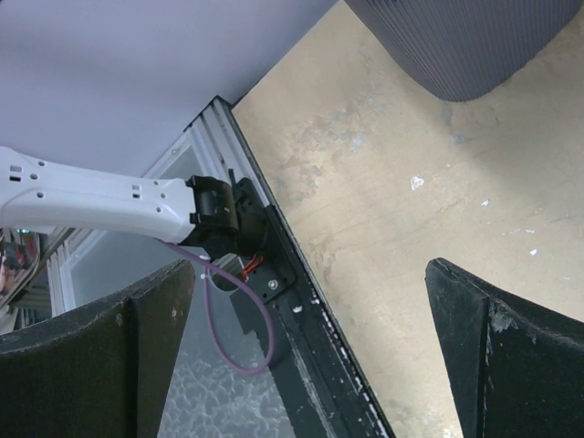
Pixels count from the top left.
Q1. Please report the left/right offset of the grey bin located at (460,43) from the gripper.
A1. 14.1 cm to the right

Q2. Estimate how much forward motion is left before the fingertips draw level with the grey bin.
A2. roughly 28.3 cm

